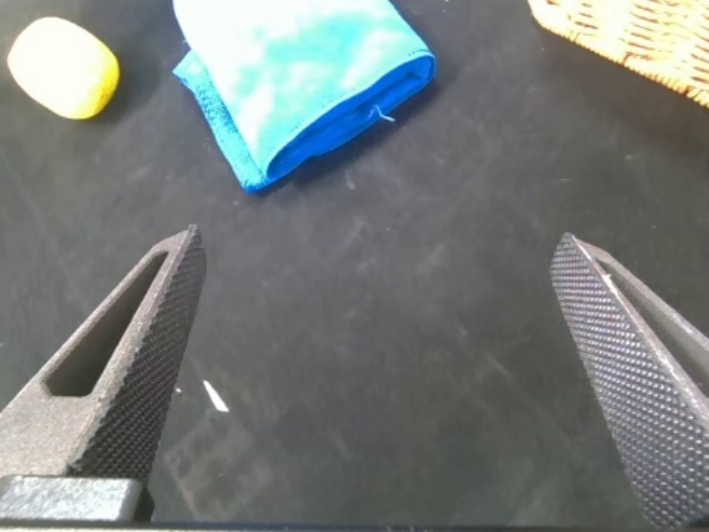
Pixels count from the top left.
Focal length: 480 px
Question: Tell me the distance from the viewpoint to the spot at pixel column 672, row 458. Use centimeters. A rough figure will do. Just the number.
Answer: 9

Question: Which has the larger depth value, the spot at pixel column 139, row 312 or the spot at pixel column 409, row 71?
Answer: spot at pixel column 409, row 71

Question: Is the spot at pixel column 269, row 478 further back in the scene than the spot at pixel column 152, row 352? (Y/N)
Answer: Y

Question: How far does the camera sit from the spot at pixel column 333, row 50 in centimeters? A rough figure will do. Just the number.
Answer: 26

Question: In three-dimensional space, how far apart are the spot at pixel column 529, row 56 and the spot at pixel column 672, row 458 in centimeters? A rough figure will do. Just the number.
Answer: 23

Question: Can you tell how far the spot at pixel column 529, row 56 is from the camera in centimeters? A rough figure will do. Just the number.
Answer: 26

